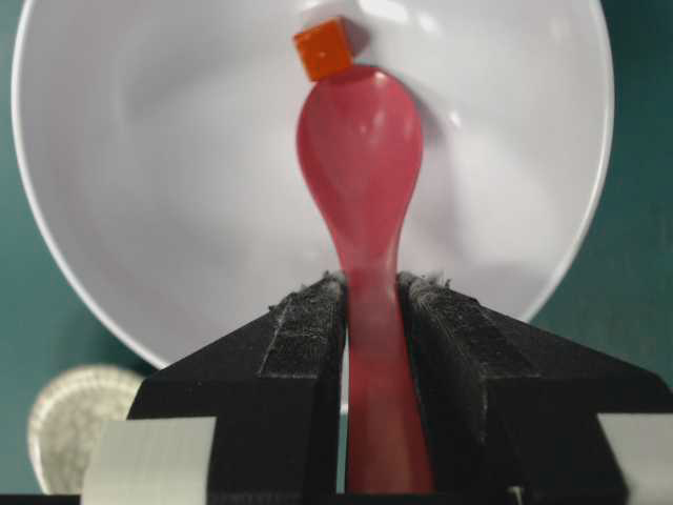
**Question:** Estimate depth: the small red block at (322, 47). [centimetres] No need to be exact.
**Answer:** 20 cm

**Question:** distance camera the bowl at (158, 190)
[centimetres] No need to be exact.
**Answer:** 22 cm

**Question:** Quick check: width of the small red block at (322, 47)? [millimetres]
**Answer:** 15 mm

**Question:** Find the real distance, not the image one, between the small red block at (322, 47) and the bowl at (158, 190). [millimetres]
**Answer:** 68 mm

